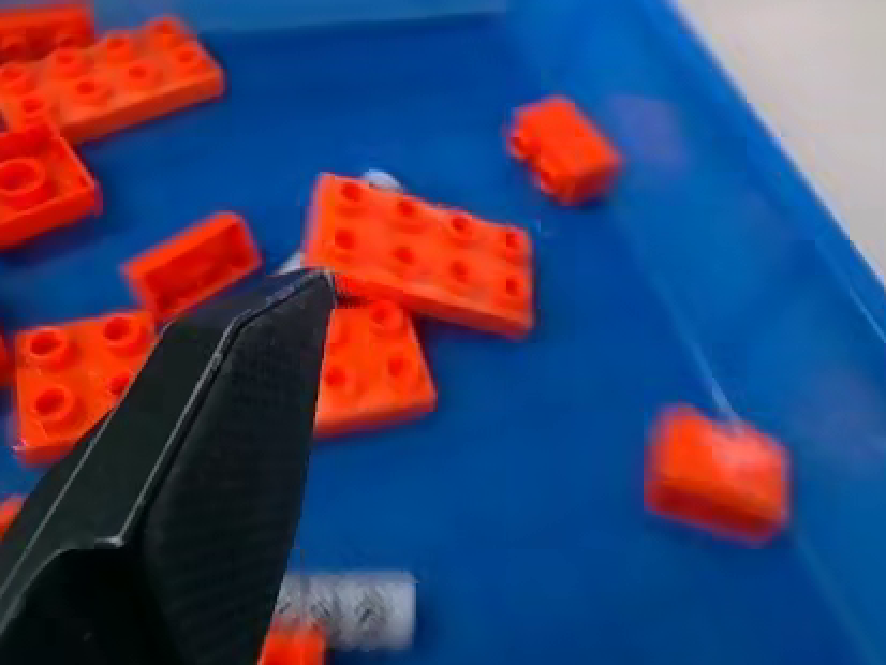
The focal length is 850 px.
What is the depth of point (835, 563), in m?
0.197
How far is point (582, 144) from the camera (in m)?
0.262
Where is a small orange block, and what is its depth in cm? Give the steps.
Position in the image: (455, 267)
Edges: (307, 224), (531, 286)
Size in the image = √((531 − 307)² + (286 − 224)²) = 232 px
Actual size ≈ 6.0 cm
Distance from the camera = focal length × actual size ÷ size in the image = 850 × 6.0 ÷ 232 = 22.0 cm
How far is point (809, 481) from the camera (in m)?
0.202
